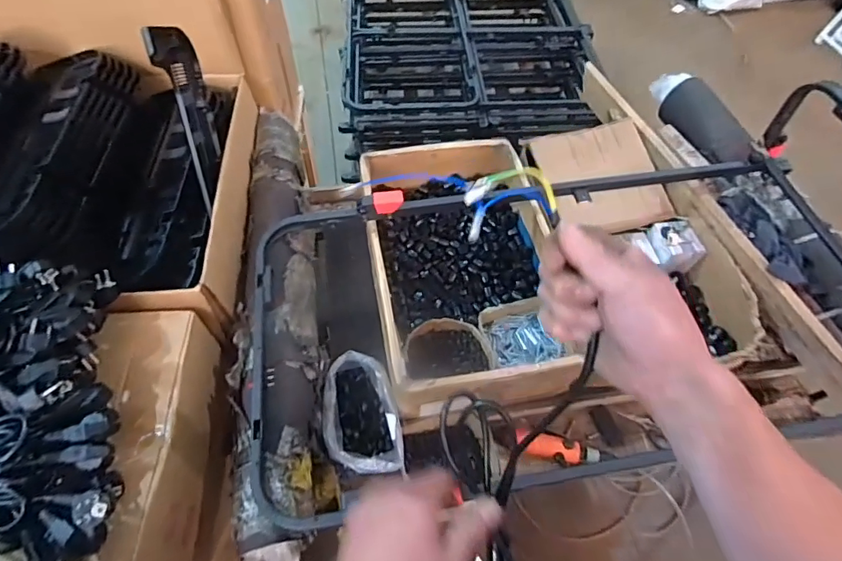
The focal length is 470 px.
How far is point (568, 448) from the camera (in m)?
0.828
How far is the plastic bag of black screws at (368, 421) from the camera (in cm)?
80.8
